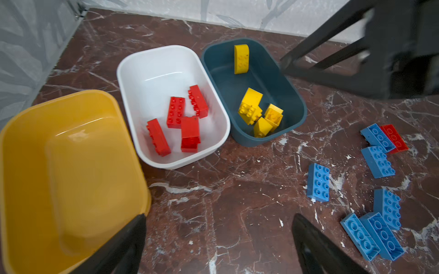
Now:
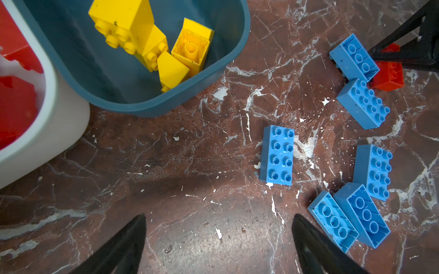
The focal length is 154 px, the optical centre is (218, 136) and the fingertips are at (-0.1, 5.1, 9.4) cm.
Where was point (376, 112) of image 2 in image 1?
[383, 167]
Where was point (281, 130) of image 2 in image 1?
[321, 166]
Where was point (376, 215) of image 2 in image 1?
[391, 238]
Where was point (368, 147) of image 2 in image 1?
[381, 190]
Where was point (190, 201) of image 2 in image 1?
[265, 198]
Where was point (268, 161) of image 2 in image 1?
[313, 183]
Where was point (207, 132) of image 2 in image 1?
[275, 160]
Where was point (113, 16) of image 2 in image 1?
[250, 102]
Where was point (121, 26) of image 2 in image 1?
[253, 107]
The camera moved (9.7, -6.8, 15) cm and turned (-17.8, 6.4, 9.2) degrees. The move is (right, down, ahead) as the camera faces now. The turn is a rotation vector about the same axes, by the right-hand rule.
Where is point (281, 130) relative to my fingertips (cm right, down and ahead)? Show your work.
In image 1: (321, 166)
Lens distortion: small, but non-square pixels can throw off triangulation
Estimated depth ≈ 18.2 cm
Right of the camera = (x - centre x) * depth / focal length = (281 - 218) * 18.2 / 154 = 7.4 cm
Down from the camera = (y - centre y) * depth / focal length = (130 - 136) * 18.2 / 154 = -0.7 cm
Offset = (right, down, depth) - fingertips = (7.4, -0.7, 18.2) - (-0.1, 5.1, 9.4) = (7.5, -5.8, 8.8) cm
Would the fingertips close on that exact spot? no
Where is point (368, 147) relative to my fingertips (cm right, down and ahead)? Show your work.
In image 1: (381, 190)
Lens distortion: small, but non-square pixels can throw off triangulation
Estimated depth ≈ 21.0 cm
Right of the camera = (x - centre x) * depth / focal length = (368 - 218) * 21.0 / 154 = 20.5 cm
Down from the camera = (y - centre y) * depth / focal length = (147 - 136) * 21.0 / 154 = 1.5 cm
Offset = (right, down, depth) - fingertips = (20.5, 1.5, 21.0) - (-0.1, 5.1, 9.4) = (20.6, -3.6, 11.6) cm
Would the fingertips close on that exact spot? no
